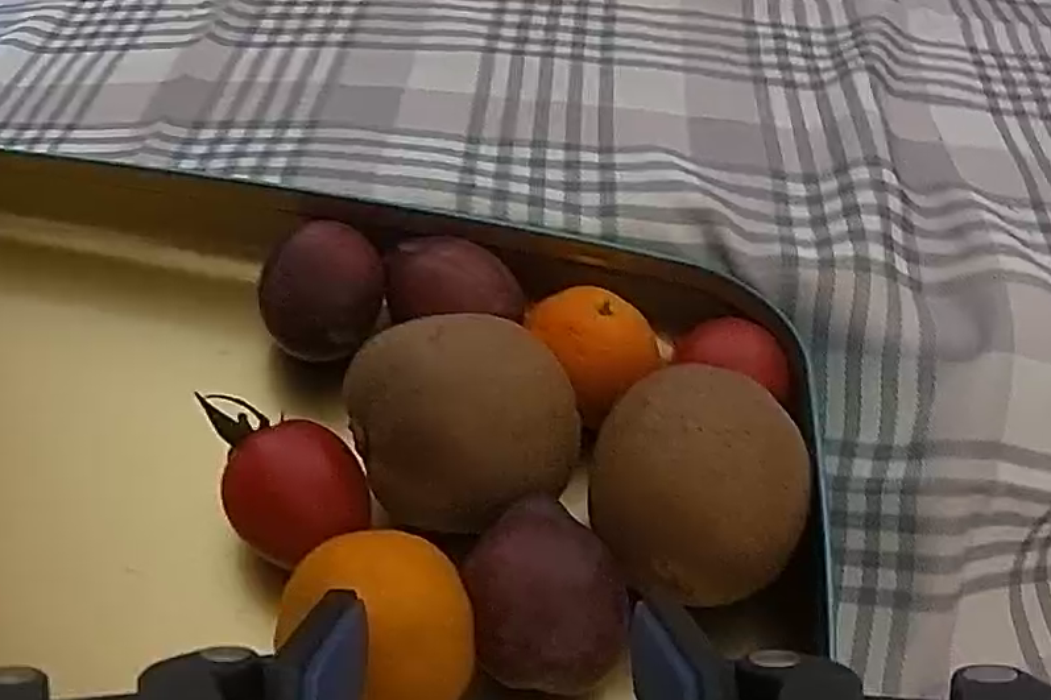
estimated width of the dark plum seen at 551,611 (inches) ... 1.3
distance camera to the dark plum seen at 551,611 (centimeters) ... 20.2
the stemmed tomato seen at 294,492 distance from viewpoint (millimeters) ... 226
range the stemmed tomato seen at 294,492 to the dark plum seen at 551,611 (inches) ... 2.6
